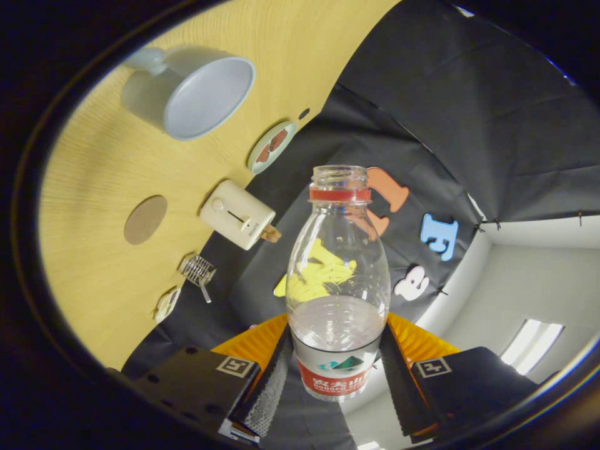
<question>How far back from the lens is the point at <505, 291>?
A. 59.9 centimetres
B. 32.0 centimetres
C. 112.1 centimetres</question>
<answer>C. 112.1 centimetres</answer>
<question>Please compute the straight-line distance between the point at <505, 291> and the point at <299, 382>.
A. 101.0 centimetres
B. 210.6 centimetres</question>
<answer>B. 210.6 centimetres</answer>
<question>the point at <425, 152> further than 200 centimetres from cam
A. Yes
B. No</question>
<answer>B. No</answer>
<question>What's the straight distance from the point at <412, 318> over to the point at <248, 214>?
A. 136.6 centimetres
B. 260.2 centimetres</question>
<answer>A. 136.6 centimetres</answer>
